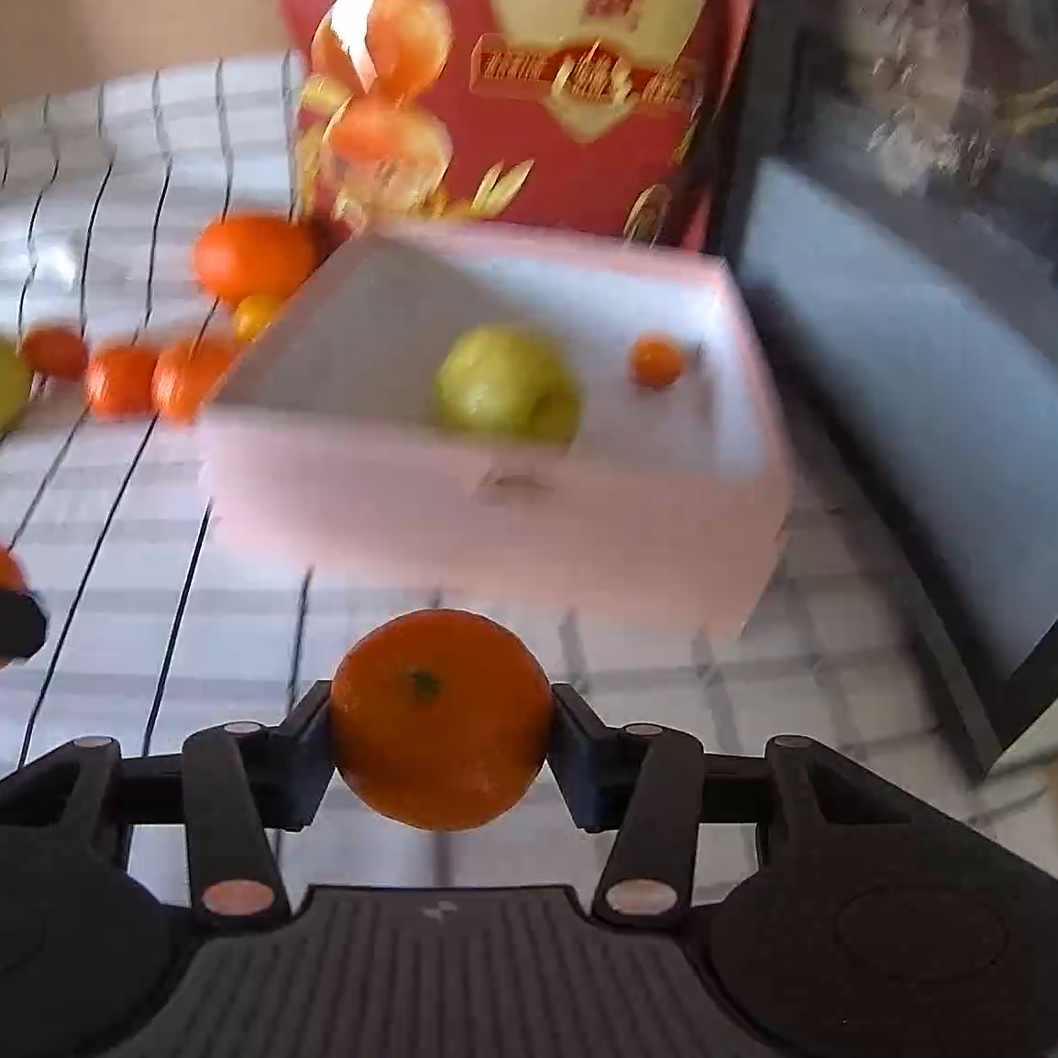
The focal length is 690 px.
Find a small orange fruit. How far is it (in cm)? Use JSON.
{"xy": [655, 360], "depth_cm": 33.4}
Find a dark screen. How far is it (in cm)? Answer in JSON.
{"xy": [938, 358], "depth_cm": 20.2}
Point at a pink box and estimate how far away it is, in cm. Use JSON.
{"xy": [479, 514], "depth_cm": 21.9}
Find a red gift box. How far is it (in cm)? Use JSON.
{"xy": [525, 56], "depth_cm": 28.2}
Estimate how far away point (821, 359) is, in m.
0.29
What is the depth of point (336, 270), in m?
0.31
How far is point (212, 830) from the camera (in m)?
0.07
